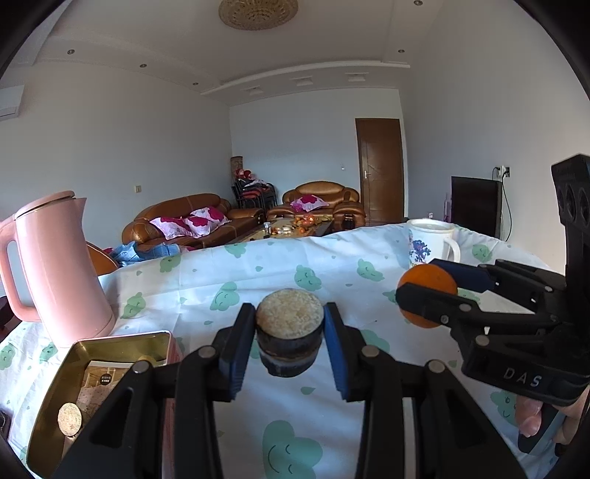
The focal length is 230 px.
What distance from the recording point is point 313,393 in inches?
7.01

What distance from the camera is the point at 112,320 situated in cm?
28.1

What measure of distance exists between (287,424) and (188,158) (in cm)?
387.3

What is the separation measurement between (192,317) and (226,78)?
13.606ft

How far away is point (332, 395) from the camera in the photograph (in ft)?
0.567

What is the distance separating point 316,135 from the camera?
13.003 ft

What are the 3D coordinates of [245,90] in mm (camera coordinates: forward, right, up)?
(3438, -826, 3076)

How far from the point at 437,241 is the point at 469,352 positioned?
329mm

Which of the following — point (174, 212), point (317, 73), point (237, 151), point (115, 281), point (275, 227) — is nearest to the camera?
point (115, 281)

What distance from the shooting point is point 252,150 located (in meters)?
4.368

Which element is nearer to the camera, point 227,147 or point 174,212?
point 174,212

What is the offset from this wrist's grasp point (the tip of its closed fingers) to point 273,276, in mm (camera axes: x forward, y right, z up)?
(273, -27, -9)

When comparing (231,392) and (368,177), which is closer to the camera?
(231,392)

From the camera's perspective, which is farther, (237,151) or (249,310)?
(237,151)

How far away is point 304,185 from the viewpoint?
403.3 cm

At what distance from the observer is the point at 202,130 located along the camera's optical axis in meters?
3.472

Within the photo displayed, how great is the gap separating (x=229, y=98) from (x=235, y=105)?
0.441m

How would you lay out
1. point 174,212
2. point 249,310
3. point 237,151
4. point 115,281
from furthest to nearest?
point 237,151, point 174,212, point 115,281, point 249,310

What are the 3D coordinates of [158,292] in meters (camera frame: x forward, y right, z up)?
(0.350, -0.232, -0.071)

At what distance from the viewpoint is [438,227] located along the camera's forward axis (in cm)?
36.8

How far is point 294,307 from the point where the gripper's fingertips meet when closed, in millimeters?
15

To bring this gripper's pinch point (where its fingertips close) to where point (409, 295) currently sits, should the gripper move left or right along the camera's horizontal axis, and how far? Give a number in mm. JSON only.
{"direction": "right", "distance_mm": 74}

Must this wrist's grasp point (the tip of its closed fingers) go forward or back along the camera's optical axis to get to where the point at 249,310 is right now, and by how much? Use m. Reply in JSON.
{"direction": "back", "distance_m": 0.021}

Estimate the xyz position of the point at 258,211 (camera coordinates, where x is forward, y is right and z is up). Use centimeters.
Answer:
(367.2, -49.8, 67.6)

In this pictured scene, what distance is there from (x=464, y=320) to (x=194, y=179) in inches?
154.98

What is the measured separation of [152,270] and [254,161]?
4514mm

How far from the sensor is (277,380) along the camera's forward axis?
0.645 ft
